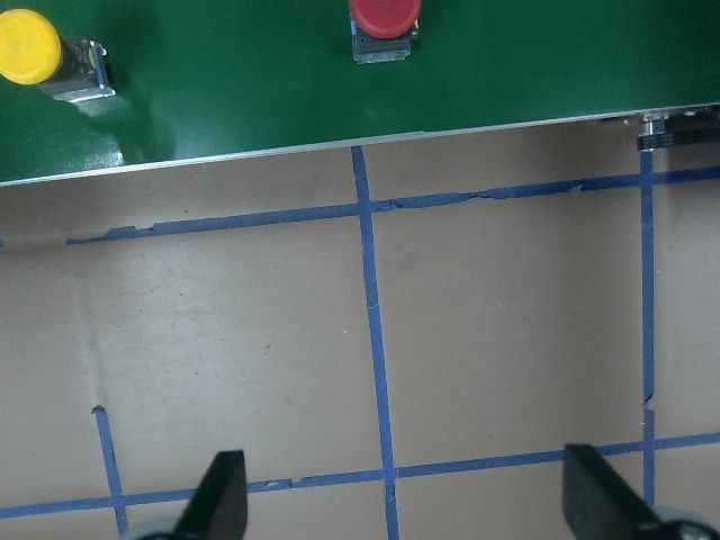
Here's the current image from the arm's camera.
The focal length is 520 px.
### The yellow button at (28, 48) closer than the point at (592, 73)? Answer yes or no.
yes

